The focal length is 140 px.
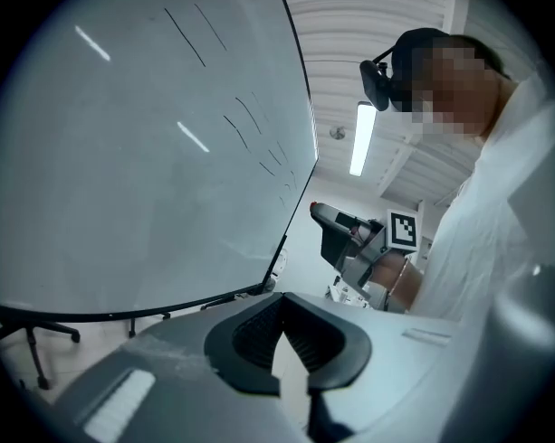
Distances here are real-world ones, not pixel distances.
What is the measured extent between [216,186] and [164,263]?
0.196 m

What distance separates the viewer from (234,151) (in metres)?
0.288

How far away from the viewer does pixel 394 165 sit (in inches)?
66.45

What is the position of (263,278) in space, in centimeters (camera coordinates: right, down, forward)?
(-8.5, 33.2, 76.5)

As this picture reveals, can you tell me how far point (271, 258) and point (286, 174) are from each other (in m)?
0.460

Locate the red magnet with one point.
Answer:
(313, 203)

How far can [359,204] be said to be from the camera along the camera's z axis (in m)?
2.654

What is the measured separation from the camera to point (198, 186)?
24.3 centimetres

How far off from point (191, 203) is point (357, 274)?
0.323 m

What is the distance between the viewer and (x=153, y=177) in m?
0.163

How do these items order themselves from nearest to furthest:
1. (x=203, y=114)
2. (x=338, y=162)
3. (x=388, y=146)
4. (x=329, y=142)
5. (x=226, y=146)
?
1. (x=203, y=114)
2. (x=226, y=146)
3. (x=388, y=146)
4. (x=329, y=142)
5. (x=338, y=162)

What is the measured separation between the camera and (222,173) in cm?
28.2

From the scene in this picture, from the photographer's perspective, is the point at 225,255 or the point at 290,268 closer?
the point at 225,255

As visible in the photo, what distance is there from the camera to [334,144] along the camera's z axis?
83.40 inches

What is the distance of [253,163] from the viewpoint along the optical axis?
1.179 ft

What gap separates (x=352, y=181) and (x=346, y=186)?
0.188 m

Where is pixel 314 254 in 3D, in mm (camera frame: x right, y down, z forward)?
(697, 623, 2484)

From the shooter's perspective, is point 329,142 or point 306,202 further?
point 306,202
